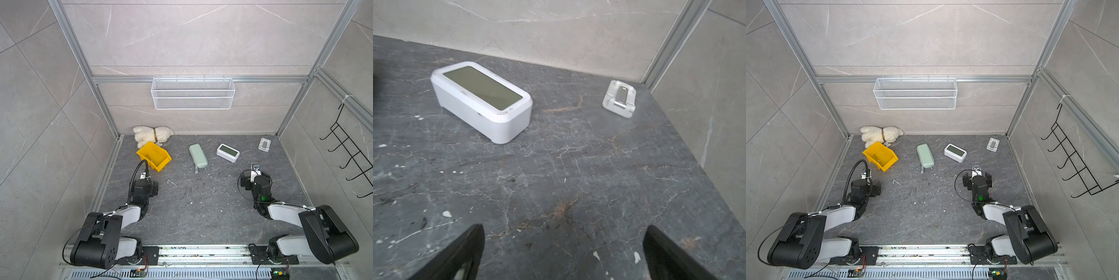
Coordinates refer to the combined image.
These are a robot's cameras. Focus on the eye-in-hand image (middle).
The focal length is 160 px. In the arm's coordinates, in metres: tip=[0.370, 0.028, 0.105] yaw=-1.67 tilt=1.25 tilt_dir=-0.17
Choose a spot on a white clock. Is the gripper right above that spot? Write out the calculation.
White clock: at (484, 99)
Going straight down, the gripper lands at: (549, 264)
Offset right in the picture ≈ -0.107 m
Offset up in the picture ≈ 0.151 m
Picture right, in the arm's axes = (cos(yaw), sin(yaw)) = (cos(-1.67), sin(-1.67)) = (-0.099, -0.995)
Picture up, in the arm's axes = (-sin(yaw), cos(yaw)) = (0.995, -0.099)
Move = offset right * picture right + offset up * picture up = -0.107 * (-0.099, -0.995) + 0.151 * (0.995, -0.099) = (0.161, 0.092) m
New position = tip + move = (0.370, 0.028) + (0.161, 0.092) = (0.531, 0.120) m
Distance to move = sqrt(0.161^2 + 0.092^2) = 0.185 m
Lined up (within 0.02 m)? 0.185 >= 0.02, so no
